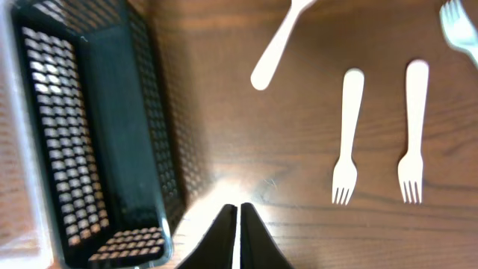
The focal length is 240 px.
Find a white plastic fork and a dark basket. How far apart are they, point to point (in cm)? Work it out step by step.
White plastic fork: pixel (344, 182), depth ≈ 29.1 cm
Dark basket: pixel (93, 93), depth ≈ 32.7 cm
Offset in the image plane ≈ 34.4 cm
Depth offset = 32.7 - 29.1 = 3.6 cm
Distance = √(offset in the image plane² + depth offset²) = √(34.4² + 3.6²) = 34.6 cm
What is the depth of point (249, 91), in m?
0.30
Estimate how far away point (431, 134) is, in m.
0.28
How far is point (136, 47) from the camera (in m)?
0.26
